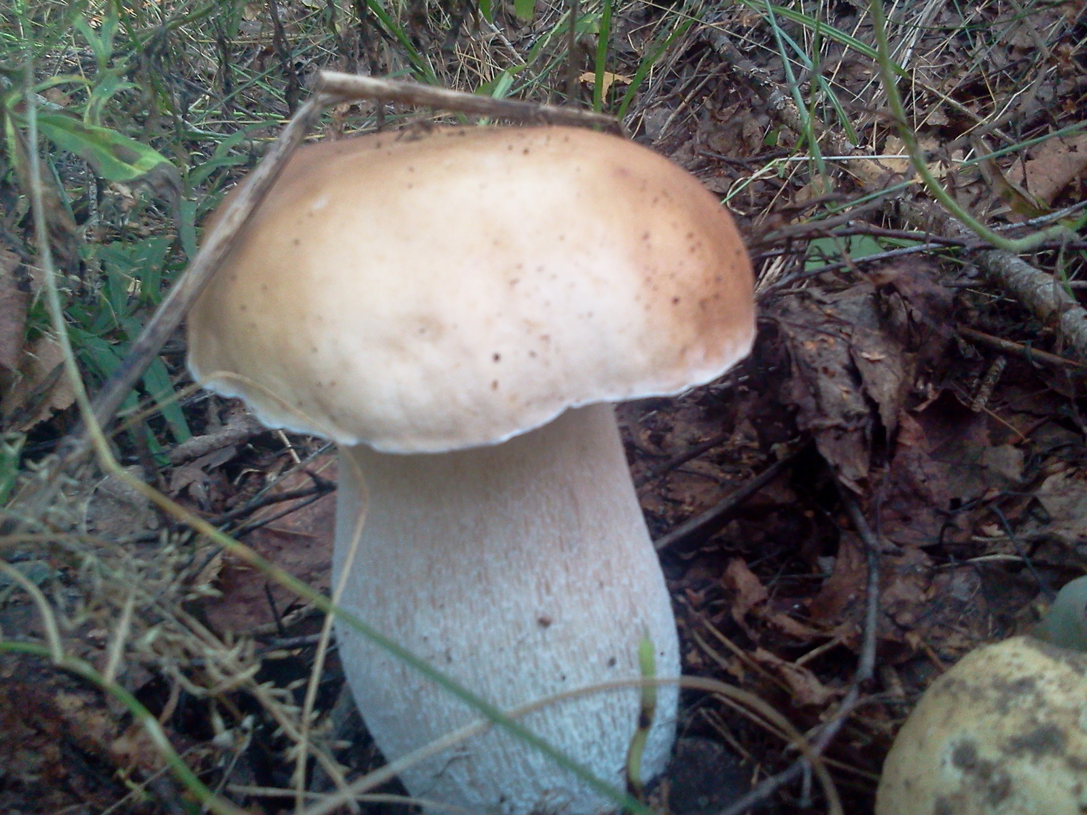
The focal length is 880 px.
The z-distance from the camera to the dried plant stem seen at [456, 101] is 19.6 centimetres.
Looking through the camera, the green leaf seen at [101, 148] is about 22.9 centimetres away.
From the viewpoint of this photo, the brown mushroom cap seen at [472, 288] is 15.5 centimetres away.
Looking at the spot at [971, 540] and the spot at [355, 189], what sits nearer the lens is the spot at [355, 189].
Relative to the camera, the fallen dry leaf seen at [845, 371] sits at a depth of 25.9 centimetres.
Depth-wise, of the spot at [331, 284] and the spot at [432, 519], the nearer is the spot at [331, 284].
